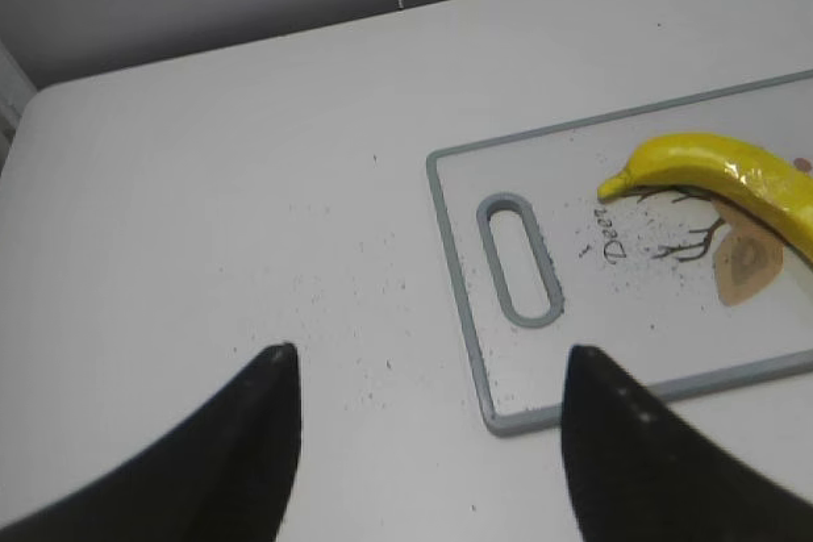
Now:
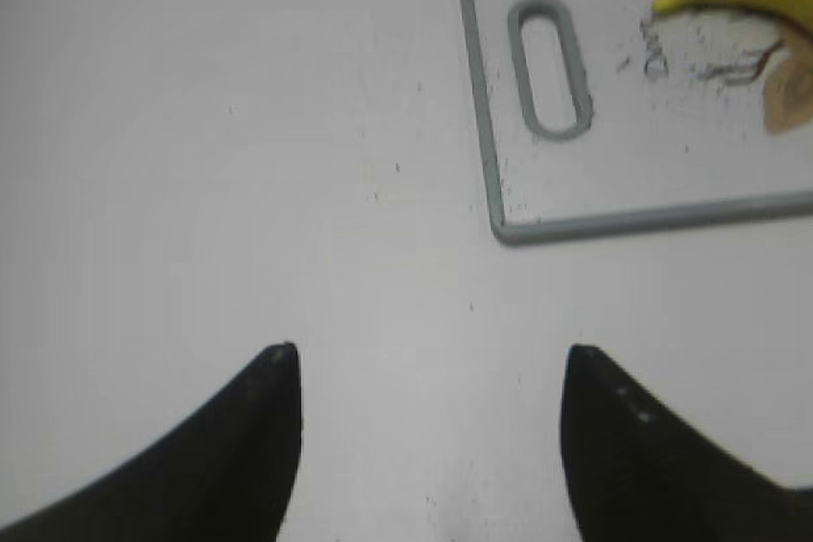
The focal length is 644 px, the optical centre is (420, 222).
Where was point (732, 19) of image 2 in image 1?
[674, 202]
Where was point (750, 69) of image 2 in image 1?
[698, 246]
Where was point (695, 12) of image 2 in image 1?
[640, 198]
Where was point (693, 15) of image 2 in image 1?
[639, 201]
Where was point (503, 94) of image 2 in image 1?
[480, 287]
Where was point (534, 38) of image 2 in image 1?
[502, 232]
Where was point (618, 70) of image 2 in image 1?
[581, 255]
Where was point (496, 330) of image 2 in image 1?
[501, 531]
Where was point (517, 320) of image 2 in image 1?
[520, 517]
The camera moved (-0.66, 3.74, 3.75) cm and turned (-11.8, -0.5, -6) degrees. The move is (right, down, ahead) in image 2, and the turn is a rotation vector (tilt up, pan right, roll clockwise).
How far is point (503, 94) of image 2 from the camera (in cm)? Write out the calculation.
Same point in image 1: (480, 287)
Lens distortion: small
Without the rotation = (480, 287) rotated by (11.8, 0.5, 6) degrees = (485, 160)
Disparity in y = 160 - 94 = 66 px
Pixels from centre = 160 - 222 = -62 px
Depth = (focal length * move down - pixels from centre * move ahead) / disparity = (644 * 3.74 - (-62) * 3.75) / 66 = (2408.56 - (-232.5)) / 66 = 2641.06 / 66 = 40.0 cm
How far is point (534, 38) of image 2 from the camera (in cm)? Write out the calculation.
Same point in image 1: (502, 232)
Lens distortion: small
Without the rotation = (502, 232) rotated by (11.8, 0.5, 6) degrees = (515, 107)
Disparity in y = 107 - 38 = 69 px
Pixels from centre = 107 - 222 = -115 px
Depth = (focal length * move down - pixels from centre * move ahead) / disparity = (644 * 3.74 - (-115) * 3.75) / 69 = (2408.56 - (-431.25)) / 69 = 2839.81 / 69 = 41.2 cm
